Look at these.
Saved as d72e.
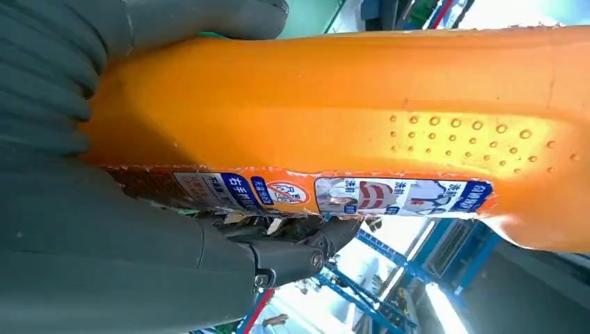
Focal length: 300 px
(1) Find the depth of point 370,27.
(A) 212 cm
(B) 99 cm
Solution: B
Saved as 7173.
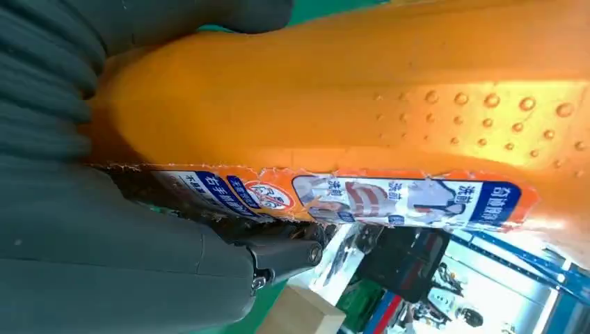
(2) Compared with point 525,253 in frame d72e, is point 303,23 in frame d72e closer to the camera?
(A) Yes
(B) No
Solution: A
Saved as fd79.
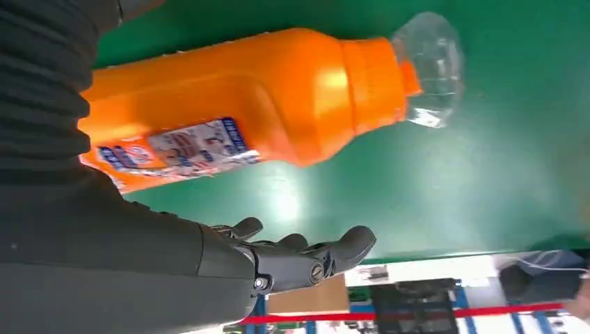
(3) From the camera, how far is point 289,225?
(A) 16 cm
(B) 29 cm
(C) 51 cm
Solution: C
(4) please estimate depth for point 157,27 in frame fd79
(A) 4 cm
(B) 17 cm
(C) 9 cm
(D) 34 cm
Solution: B
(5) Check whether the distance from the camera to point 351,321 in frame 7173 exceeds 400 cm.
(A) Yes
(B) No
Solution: B
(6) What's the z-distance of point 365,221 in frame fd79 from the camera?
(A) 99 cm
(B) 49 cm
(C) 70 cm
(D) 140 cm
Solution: B
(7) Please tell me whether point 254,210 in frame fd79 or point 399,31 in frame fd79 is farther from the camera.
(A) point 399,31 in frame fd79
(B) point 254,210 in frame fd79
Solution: B
